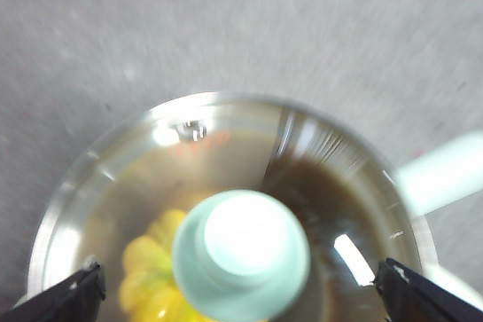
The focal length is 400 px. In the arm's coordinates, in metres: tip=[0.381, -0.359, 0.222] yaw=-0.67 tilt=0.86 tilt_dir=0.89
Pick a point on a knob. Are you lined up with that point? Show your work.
Knob: pixel (240, 256)
Where the gripper would land if lowered vertically: (245, 276)
Offset right in the image ≈ -0.002 m
Offset up in the image ≈ 0.005 m
Image right, in the arm's axes = (cos(yaw), sin(yaw)) = (cos(-0.67), sin(-0.67)) = (0.784, -0.621)
Image up, in the arm's axes = (-sin(yaw), cos(yaw)) = (0.621, 0.784)
Move = offset right × image right + offset up × image up = -0.002 × (0.784, -0.621) + 0.005 × (0.621, 0.784) = (0.002, 0.005) m
Target = tip + move = (0.381, -0.359) + (0.002, 0.005) = (0.383, -0.354) m
Length of the move = √(0.002² + 0.005²) = 0.005 m
Lined up (within 0.02 m)? 0.005 < 0.02, so yes
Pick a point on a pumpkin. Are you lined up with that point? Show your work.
Pumpkin: pixel (160, 318)
Where the gripper would land if lowered vertically: (245, 276)
Offset right in the image ≈ -0.039 m
Offset up in the image ≈ 0.000 m
Image right, in the arm's axes = (cos(yaw), sin(yaw)) = (cos(-0.67), sin(-0.67)) = (0.784, -0.621)
Image up, in the arm's axes = (-sin(yaw), cos(yaw)) = (0.621, 0.784)
Move = offset right × image right + offset up × image up = -0.039 × (0.784, -0.621) + 0.000 × (0.621, 0.784) = (-0.031, 0.024) m
Target = tip + move = (0.381, -0.359) + (-0.031, 0.024) = (0.350, -0.335) m
Length of the move = √((-0.031)² + 0.024²) = 0.039 m
Lined up (within 0.02 m)? 0.039 ≥ 0.02, so no
